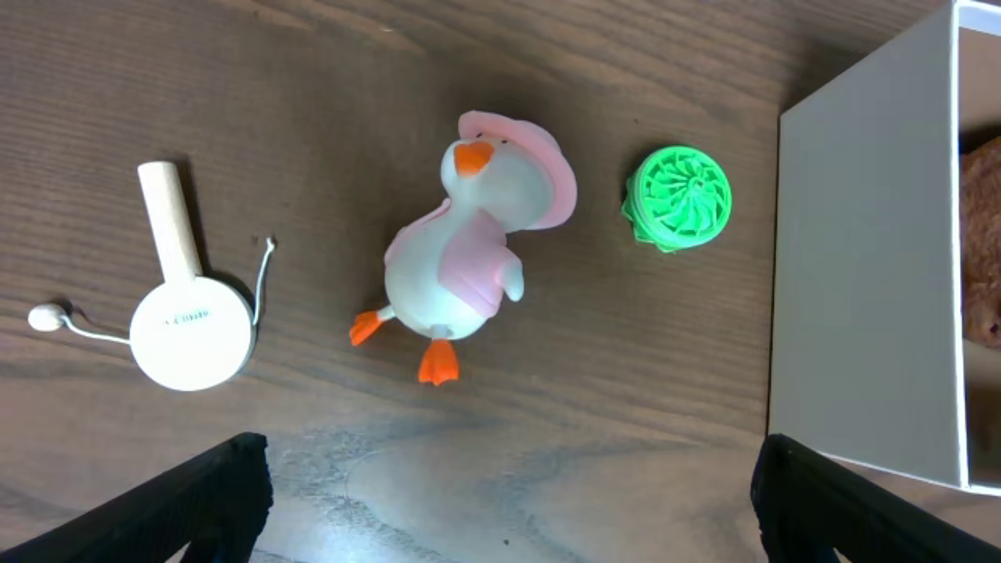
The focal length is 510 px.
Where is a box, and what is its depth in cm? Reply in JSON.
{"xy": [884, 385], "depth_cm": 19.9}
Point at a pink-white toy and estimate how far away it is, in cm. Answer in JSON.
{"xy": [454, 268], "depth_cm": 20.5}
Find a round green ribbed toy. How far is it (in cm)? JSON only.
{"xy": [676, 208], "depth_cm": 25.1}
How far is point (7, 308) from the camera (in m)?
0.222
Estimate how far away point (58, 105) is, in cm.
23.7
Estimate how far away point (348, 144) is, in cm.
25.6
